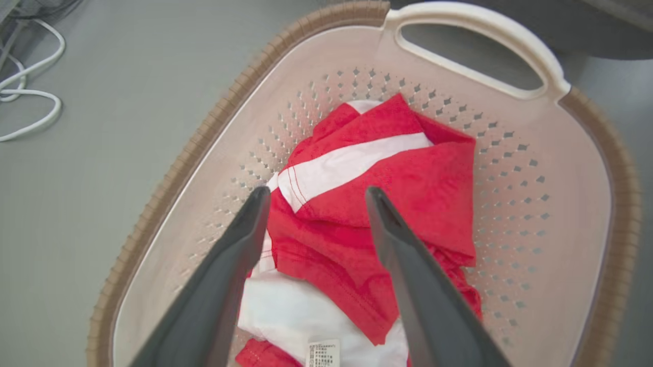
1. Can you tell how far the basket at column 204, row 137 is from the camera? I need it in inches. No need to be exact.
Maybe 6 in.
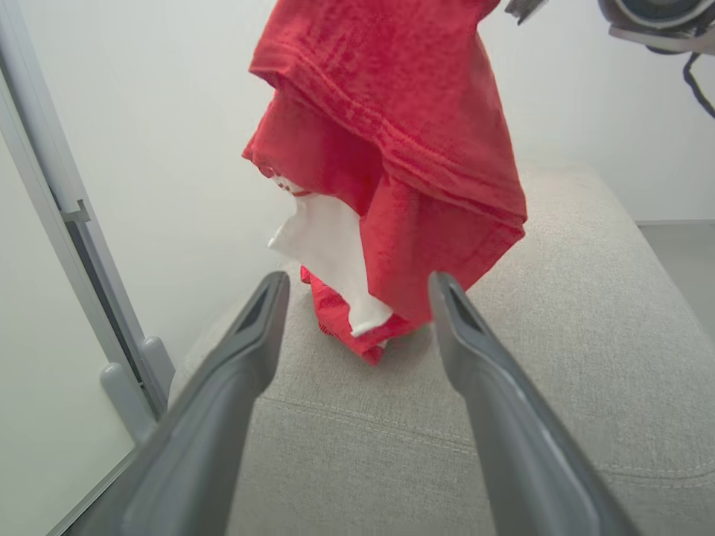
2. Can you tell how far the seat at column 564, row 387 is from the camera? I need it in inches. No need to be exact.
Maybe 10 in.
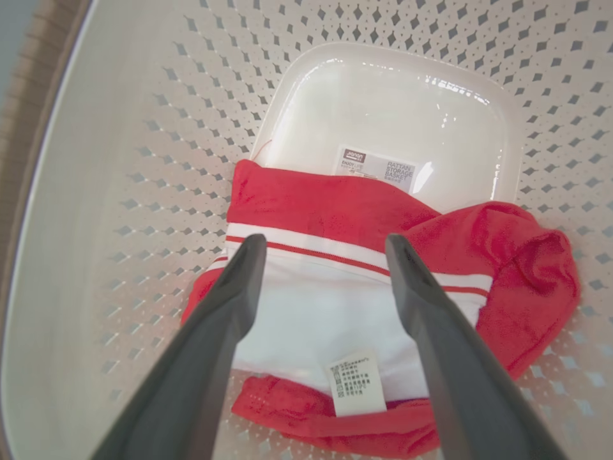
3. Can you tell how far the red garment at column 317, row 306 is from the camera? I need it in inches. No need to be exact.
Maybe 7 in.
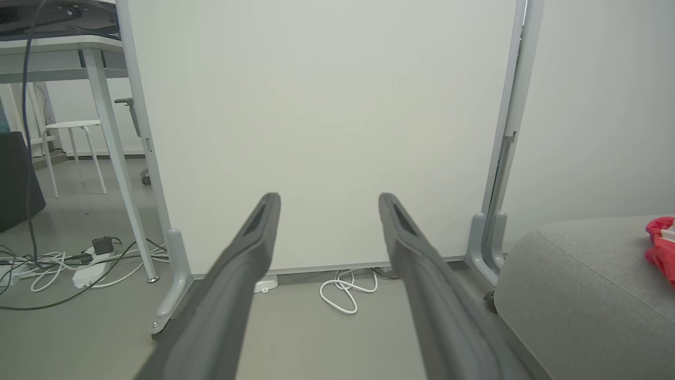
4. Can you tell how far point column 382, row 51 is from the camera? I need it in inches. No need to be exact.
Maybe 26 in.
